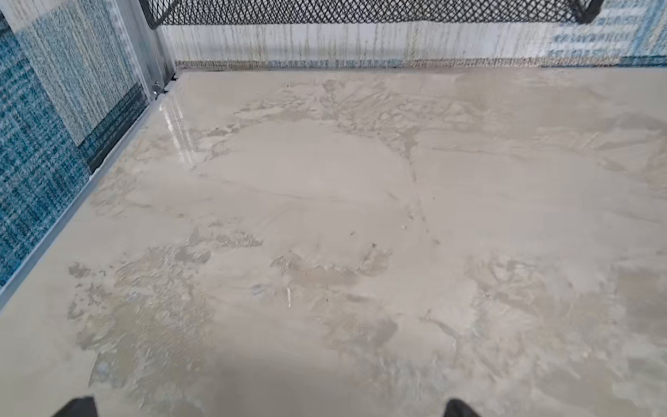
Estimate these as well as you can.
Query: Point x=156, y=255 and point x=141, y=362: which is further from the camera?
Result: point x=156, y=255
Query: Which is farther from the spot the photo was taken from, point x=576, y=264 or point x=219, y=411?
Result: point x=576, y=264
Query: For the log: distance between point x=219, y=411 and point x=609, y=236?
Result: 9.7 inches
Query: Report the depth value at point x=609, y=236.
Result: 9.9 inches
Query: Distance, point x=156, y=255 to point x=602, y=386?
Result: 10.0 inches
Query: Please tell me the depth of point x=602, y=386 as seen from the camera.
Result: 7.5 inches
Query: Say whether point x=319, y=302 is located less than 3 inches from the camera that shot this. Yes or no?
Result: no
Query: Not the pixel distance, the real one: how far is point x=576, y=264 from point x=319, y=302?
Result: 5.9 inches
